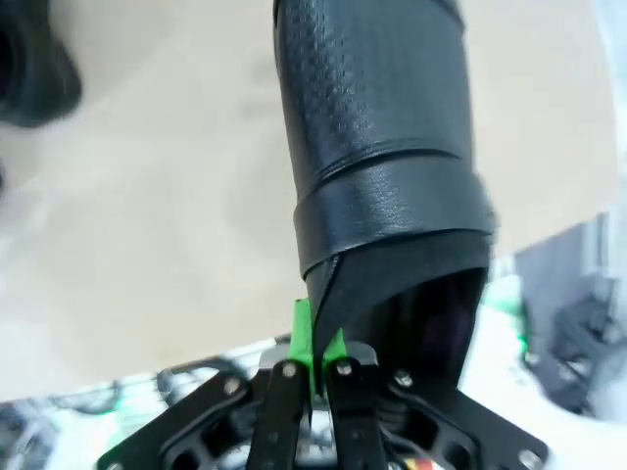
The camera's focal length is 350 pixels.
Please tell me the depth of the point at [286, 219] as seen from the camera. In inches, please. 12.5 in
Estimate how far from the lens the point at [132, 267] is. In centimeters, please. 32.8 cm
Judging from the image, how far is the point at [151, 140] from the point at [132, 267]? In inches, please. 5.2 in
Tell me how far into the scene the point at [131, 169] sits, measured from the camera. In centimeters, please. 28.9 cm
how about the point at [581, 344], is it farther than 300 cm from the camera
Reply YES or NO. NO
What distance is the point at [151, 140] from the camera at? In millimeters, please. 280 mm
